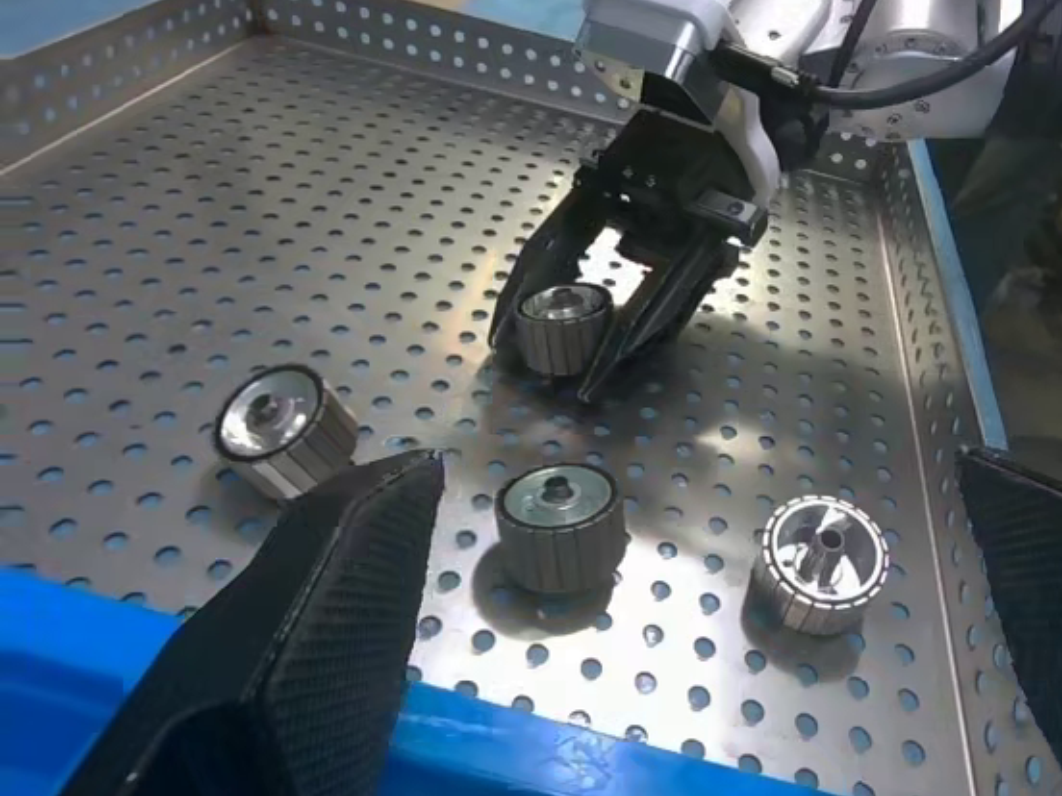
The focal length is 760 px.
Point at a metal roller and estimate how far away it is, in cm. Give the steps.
Location: (283, 427)
Opposite edges: (238, 471), (333, 392)
Apparent span = √((333 − 238)² + (471 − 392)²) = 124 px
Actual span ≈ 3.3 cm
Depth = focal length × actual span / apparent span = 760 × 3.3 / 124 = 20.2 cm
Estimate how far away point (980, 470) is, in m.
0.097
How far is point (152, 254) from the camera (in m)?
0.290
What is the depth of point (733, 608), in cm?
22.3
